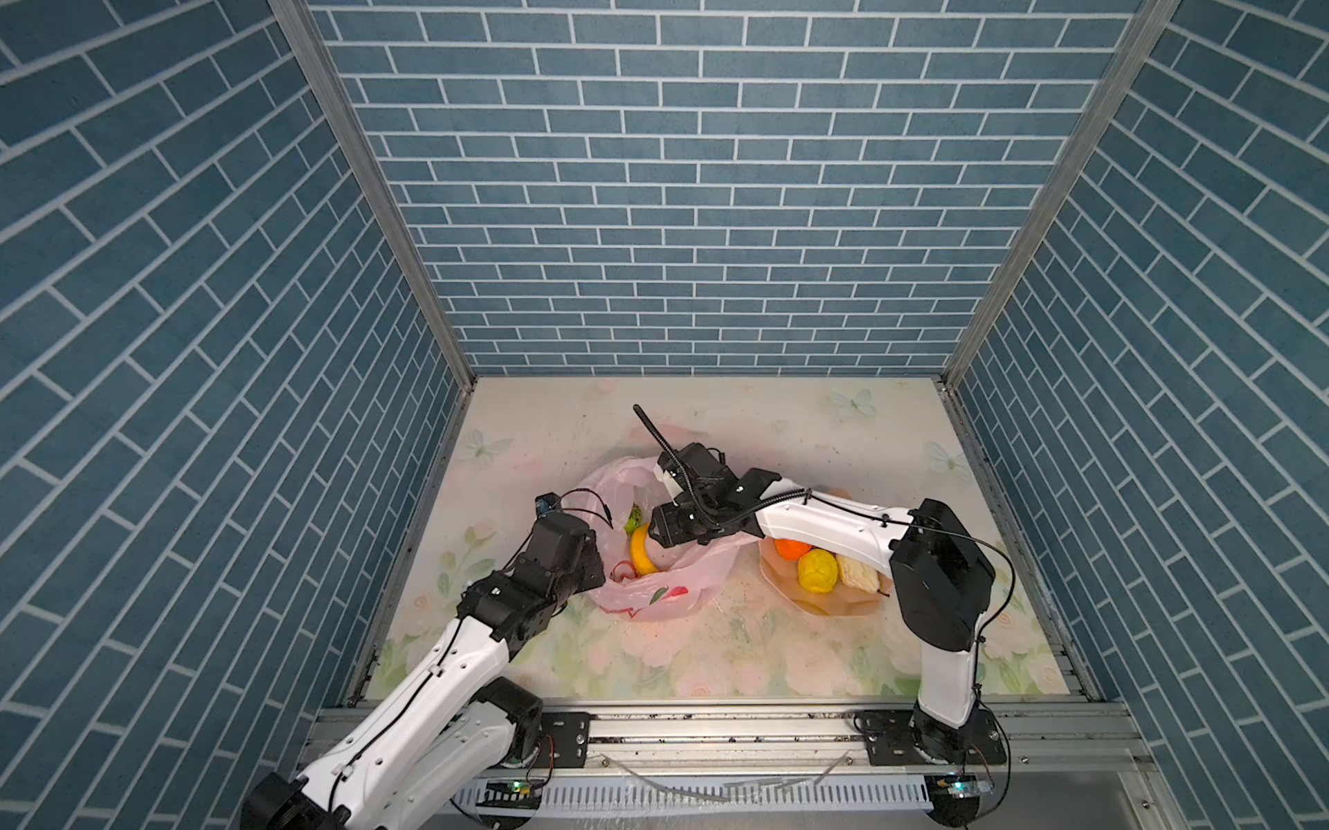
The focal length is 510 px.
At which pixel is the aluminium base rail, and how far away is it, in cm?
(642, 762), 74.2 cm
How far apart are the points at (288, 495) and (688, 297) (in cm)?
77.3
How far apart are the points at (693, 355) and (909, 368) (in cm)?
53.5
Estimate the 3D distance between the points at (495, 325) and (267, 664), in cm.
73.5
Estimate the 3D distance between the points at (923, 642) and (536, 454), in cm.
81.2
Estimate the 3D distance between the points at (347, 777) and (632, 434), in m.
0.768
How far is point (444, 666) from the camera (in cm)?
49.2
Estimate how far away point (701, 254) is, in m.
1.018
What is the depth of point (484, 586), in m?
0.565
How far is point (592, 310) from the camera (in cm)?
112.1
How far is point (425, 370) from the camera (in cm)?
109.5
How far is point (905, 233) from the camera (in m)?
0.984
